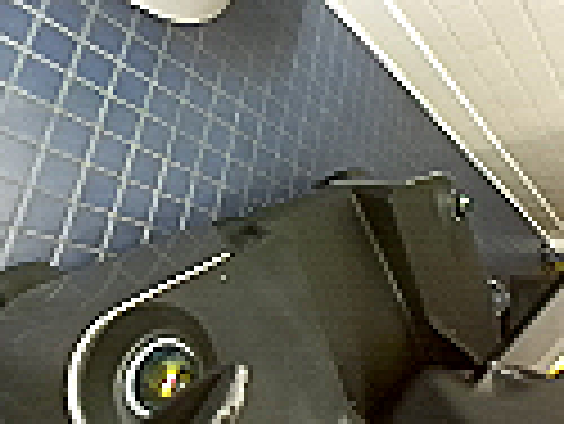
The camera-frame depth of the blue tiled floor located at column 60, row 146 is 0.51 meters.
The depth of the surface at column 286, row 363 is 0.37 meters.
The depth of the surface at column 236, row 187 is 0.66 meters.
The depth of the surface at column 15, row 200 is 0.47 meters.
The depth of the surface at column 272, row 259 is 0.39 meters.
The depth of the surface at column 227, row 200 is 0.65 meters.
